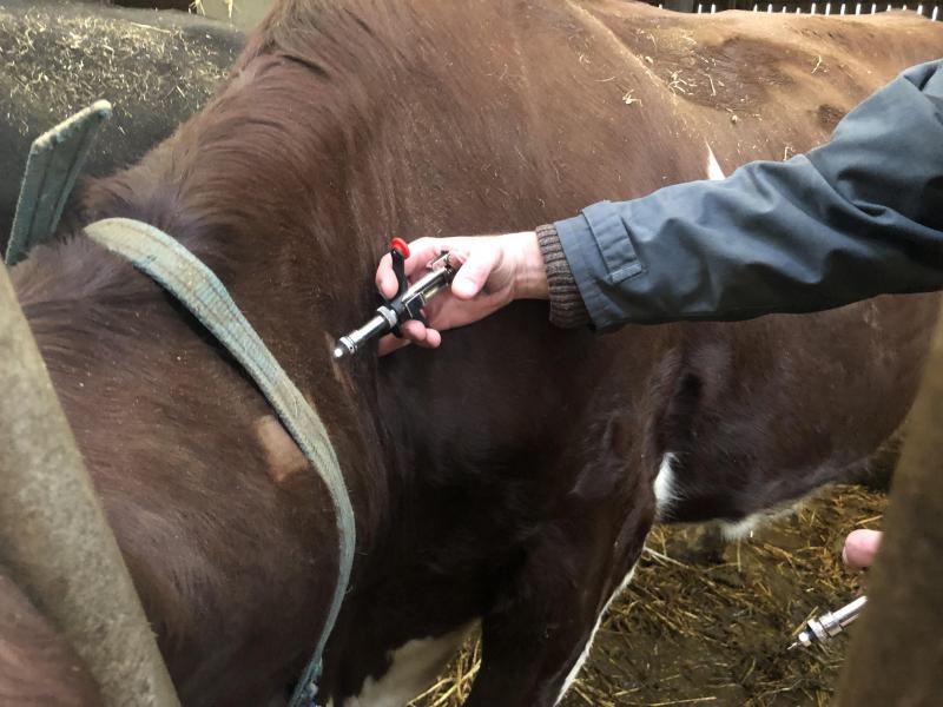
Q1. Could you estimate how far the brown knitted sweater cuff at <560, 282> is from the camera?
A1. I'd say 4.1 ft.

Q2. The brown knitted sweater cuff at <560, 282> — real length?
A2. Maybe 0.3 ft.

